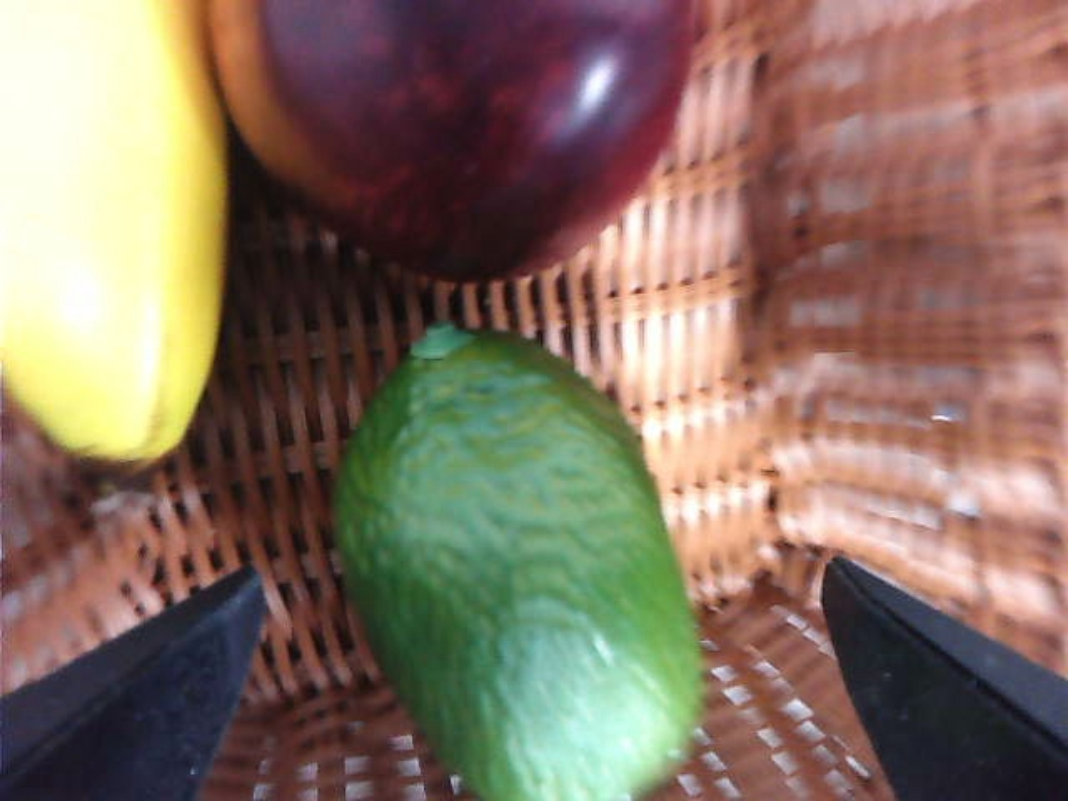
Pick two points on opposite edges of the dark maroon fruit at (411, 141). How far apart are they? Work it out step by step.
Actual span ≈ 6.0 cm
Edge pixels: (246, 141), (666, 141)
Span in pixels = 666 - 246 = 420 px
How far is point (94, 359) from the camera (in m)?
0.109
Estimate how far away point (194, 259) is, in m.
0.113
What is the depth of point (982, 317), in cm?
12.5
